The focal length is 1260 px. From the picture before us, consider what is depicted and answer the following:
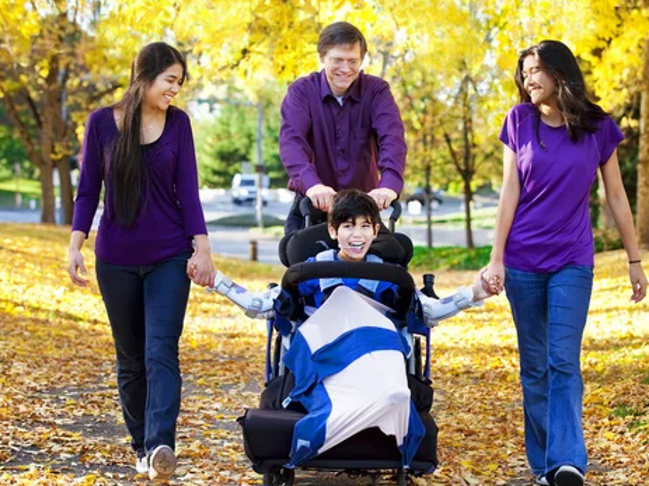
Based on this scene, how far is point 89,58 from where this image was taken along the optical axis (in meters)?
25.0

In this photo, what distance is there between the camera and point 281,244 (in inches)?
266

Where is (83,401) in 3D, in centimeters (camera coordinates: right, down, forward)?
(-176, 116, 923)

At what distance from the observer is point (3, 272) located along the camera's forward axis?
17.8 metres

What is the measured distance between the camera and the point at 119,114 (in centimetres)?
621

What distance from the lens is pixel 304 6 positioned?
697 inches

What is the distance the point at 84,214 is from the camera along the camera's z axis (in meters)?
6.31

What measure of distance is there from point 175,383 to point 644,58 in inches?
713

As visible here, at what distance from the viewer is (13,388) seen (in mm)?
9473

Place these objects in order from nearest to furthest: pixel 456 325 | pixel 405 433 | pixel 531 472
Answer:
pixel 405 433 < pixel 531 472 < pixel 456 325

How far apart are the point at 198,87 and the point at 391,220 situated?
771 inches

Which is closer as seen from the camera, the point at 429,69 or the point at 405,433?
the point at 405,433

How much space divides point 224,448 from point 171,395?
134cm

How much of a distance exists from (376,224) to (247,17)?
1364 centimetres

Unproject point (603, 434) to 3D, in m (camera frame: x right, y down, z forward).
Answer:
(1.79, 1.23, 8.02)

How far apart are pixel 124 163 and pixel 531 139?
6.58ft

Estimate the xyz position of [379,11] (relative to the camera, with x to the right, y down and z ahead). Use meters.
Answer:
(0.83, -3.50, 19.03)

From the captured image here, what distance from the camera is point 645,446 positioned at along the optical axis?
7.49 m

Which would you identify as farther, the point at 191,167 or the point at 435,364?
the point at 435,364

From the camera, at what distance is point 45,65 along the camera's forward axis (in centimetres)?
2242

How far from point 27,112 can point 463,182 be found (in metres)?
23.3

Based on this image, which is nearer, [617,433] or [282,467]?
[282,467]

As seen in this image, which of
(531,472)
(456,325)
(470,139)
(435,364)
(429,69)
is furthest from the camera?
(470,139)
